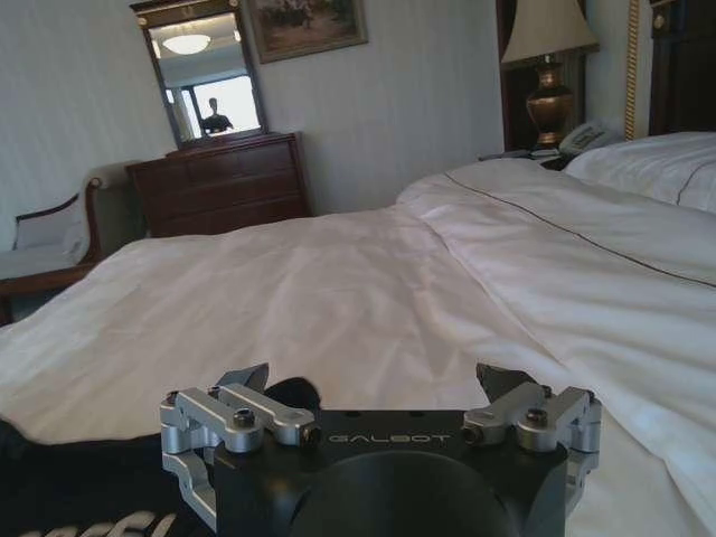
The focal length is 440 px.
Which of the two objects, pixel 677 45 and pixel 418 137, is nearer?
pixel 677 45

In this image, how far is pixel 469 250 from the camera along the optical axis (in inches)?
32.68

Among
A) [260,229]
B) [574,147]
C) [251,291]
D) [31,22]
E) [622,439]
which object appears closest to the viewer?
[622,439]

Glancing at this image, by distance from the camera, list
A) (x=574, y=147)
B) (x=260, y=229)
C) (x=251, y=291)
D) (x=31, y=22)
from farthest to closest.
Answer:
(x=31, y=22)
(x=574, y=147)
(x=260, y=229)
(x=251, y=291)

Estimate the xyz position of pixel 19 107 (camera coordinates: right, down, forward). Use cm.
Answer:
(-243.9, -119.5, 318.0)

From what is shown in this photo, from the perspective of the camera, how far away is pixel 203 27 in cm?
302.7

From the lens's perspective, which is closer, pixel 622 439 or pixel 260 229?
pixel 622 439

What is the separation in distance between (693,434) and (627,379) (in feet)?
0.247

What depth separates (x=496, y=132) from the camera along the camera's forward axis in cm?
337.4

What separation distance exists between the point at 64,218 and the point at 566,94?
3471mm

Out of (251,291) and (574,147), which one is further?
(574,147)

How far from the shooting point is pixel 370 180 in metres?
3.468

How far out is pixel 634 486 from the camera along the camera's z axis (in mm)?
345

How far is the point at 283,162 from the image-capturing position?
2938mm

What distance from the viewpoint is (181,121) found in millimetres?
3227

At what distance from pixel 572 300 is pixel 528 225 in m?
0.272

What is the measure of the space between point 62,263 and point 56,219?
68.4cm

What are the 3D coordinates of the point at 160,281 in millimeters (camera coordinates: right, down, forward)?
(-484, 26, 1099)

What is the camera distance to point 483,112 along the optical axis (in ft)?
10.909

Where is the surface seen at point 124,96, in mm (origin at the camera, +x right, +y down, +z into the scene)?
(-1670, -1278, 3184)

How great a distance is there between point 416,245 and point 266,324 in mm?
423

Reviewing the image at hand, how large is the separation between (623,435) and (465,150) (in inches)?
129.01

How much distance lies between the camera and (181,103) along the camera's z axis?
3.188m
